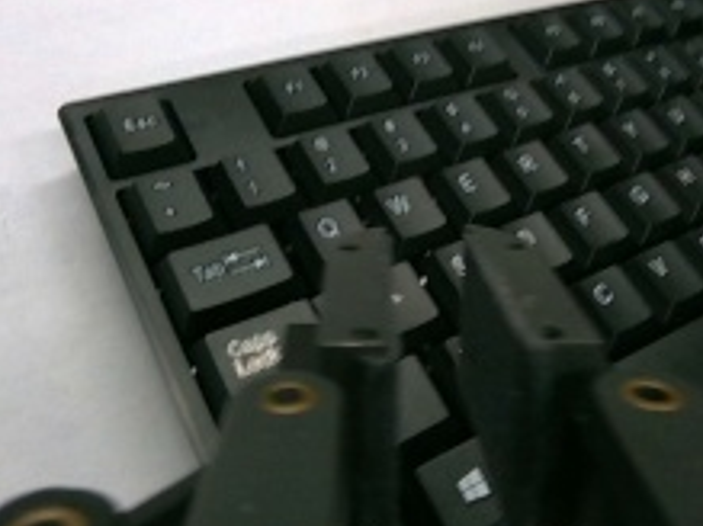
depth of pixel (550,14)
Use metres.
0.211 metres.

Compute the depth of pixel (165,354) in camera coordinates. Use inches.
5.1 inches.

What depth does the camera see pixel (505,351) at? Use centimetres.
7.5 centimetres.

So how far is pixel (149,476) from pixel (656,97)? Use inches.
6.6 inches.

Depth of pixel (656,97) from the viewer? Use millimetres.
199 millimetres.

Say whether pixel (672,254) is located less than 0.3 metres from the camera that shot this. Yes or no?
Yes.

